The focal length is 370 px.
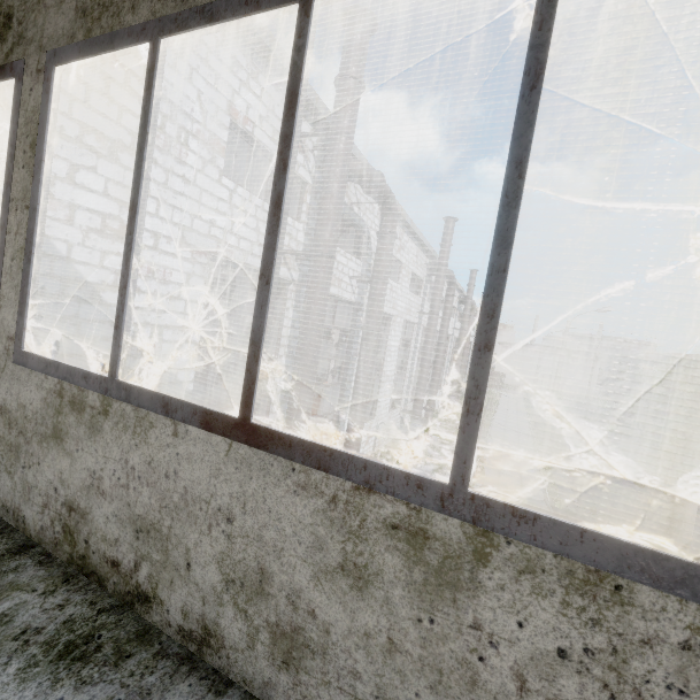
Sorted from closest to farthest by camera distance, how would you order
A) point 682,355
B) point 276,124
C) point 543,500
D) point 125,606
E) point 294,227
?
point 125,606 → point 276,124 → point 294,227 → point 543,500 → point 682,355

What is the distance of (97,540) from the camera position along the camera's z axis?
156 cm

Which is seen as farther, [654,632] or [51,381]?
[51,381]

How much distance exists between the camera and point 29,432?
1.78m

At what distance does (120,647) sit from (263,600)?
0.59m

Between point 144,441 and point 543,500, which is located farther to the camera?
point 543,500

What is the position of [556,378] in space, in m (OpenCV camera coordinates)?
(14.87, 2.05, 26.69)

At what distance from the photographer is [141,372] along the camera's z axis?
607 centimetres

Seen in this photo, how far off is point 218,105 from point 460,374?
3409 cm

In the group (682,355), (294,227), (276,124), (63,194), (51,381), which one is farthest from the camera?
(682,355)

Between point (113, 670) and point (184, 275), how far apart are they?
6196 mm

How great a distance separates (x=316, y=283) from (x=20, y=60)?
677cm

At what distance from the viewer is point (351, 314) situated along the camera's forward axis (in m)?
13.8

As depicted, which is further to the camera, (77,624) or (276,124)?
(276,124)

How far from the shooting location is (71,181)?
4693 mm

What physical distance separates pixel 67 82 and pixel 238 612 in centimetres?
613

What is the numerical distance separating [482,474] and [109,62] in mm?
18426

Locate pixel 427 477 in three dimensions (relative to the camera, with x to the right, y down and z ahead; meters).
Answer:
(0.21, 0.35, 1.00)

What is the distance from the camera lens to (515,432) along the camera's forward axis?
29114 mm

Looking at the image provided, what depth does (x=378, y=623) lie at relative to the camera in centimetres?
104

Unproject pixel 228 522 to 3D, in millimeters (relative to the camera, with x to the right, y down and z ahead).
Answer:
(-423, 596, 1269)

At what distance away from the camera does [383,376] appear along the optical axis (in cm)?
1804

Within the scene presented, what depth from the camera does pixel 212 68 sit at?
6295 millimetres
